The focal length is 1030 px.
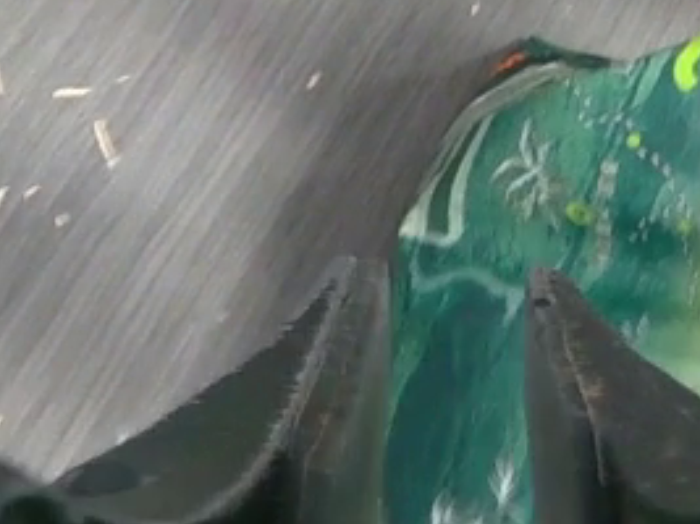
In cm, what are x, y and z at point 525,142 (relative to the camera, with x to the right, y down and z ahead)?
(4.2, -2.8, 24.0)

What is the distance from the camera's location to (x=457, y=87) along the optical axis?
33.7cm

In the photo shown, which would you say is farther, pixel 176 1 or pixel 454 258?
pixel 176 1

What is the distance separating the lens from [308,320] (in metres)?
0.121

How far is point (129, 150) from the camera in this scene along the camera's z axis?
12.04 inches

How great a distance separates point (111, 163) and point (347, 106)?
74 millimetres

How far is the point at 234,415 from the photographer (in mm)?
93

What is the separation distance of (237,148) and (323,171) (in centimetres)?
2.8

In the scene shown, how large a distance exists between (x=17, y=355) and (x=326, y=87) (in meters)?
0.118

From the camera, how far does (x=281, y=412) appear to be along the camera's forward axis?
93mm

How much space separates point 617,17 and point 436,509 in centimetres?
20.4

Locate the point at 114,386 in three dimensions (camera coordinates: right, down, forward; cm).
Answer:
(-6.6, 3.5, 30.9)

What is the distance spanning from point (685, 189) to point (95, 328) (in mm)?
175

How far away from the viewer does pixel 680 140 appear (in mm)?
212

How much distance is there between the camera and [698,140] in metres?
0.210

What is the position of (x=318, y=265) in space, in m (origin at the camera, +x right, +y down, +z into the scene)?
(-0.009, 0.001, 0.326)

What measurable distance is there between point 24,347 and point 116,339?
0.080 ft

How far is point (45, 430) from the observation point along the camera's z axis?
0.304 meters

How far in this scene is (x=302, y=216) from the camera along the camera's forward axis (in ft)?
1.061
